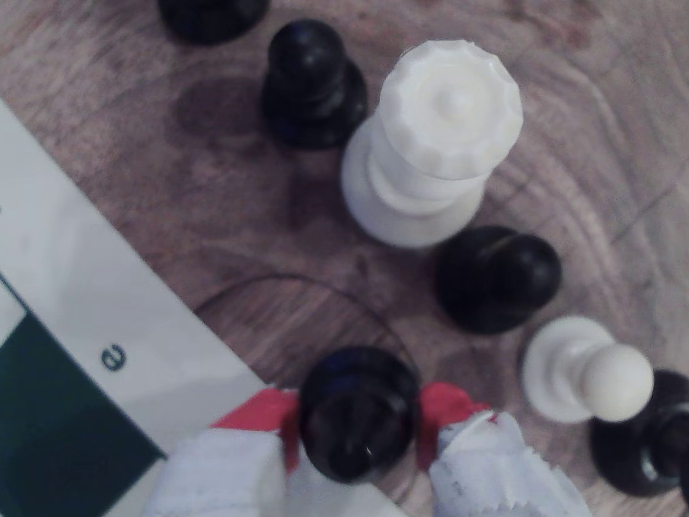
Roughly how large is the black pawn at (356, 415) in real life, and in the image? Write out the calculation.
Actual size ≈ 1.8 cm
Opposite edges: (300, 415), (419, 415)
Apparent size = 419 - 300 = 119 px
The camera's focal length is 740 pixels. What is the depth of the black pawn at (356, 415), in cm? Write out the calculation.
Distance = focal length * actual size / apparent size = 740 * 1.8 / 119 = 11.2 cm
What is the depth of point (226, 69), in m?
0.13
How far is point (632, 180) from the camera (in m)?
0.13
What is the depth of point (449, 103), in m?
0.08
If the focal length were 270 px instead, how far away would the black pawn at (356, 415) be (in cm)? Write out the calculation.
Distance = focal length * actual size / apparent size = 270 * 1.8 / 119 = 4.1 cm
